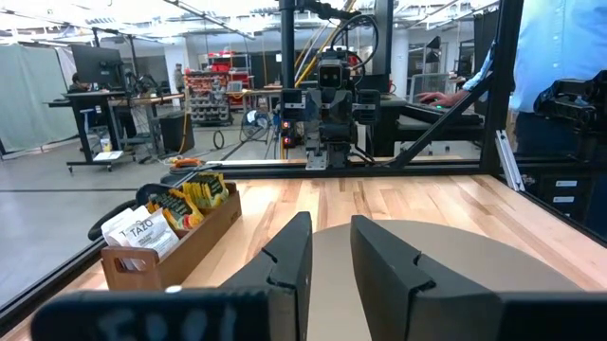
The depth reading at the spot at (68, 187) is two hundred eighty-seven centimetres.
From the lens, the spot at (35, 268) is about one hundred seventy-five centimetres away.
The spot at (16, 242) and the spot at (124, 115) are two hundred twenty-one centimetres apart.
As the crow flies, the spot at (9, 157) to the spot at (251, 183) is four hundred seventy-one centimetres.
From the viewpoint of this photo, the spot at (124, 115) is three hundred eighty-four centimetres away.
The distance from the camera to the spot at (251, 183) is seventy-five centimetres.
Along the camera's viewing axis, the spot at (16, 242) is two hundred centimetres out.
